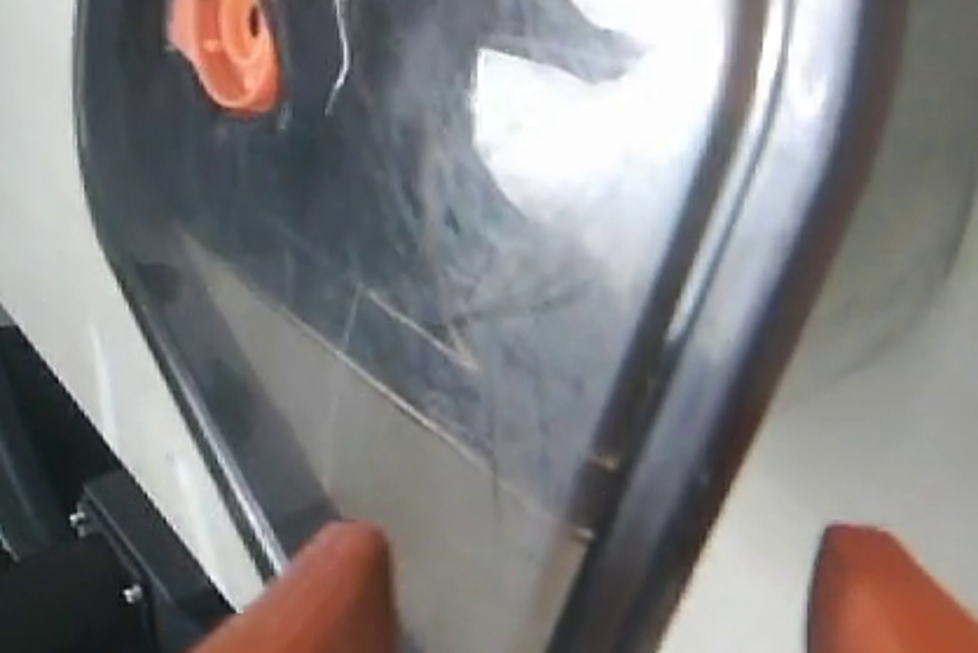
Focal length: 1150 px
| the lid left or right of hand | left |
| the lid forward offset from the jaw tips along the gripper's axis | 1.9 in |
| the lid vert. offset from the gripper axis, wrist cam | 1.8 in up |
